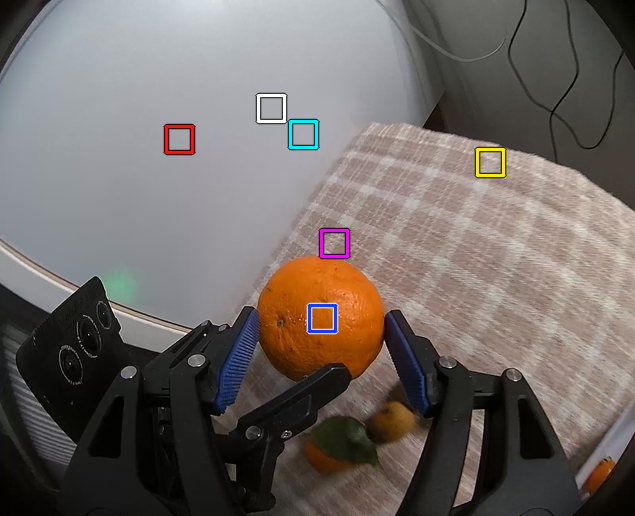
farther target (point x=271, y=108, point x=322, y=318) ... point x=271, y=108
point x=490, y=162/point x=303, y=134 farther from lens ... point x=303, y=134
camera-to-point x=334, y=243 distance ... 0.225 m
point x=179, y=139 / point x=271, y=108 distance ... 0.098 m
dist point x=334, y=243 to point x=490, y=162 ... 0.163 m
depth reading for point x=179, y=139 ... 0.174 m
